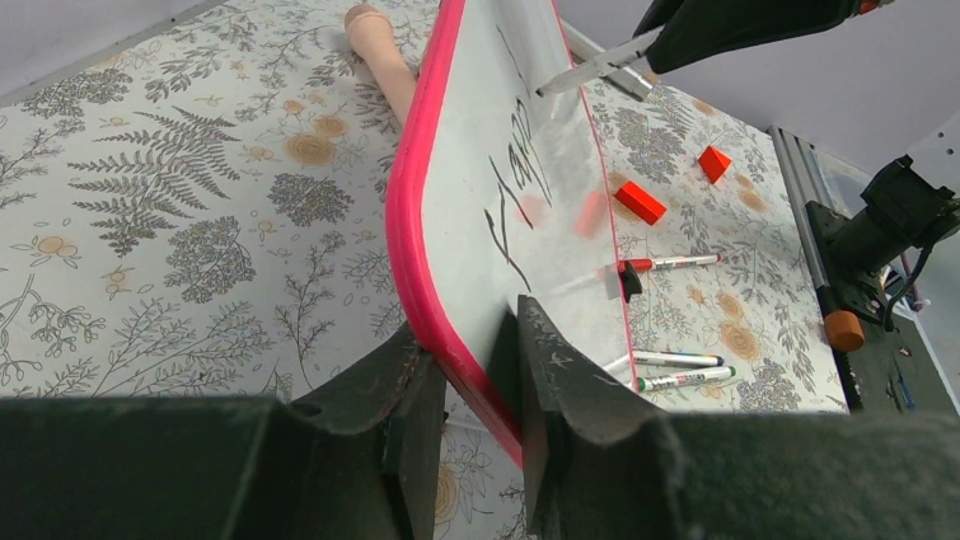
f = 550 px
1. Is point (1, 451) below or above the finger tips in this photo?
below
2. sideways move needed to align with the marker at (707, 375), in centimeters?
17.7 centimeters right
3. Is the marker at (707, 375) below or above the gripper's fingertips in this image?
below
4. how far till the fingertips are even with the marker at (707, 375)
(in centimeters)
11.5 centimeters
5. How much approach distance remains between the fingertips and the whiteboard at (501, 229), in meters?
0.022 meters
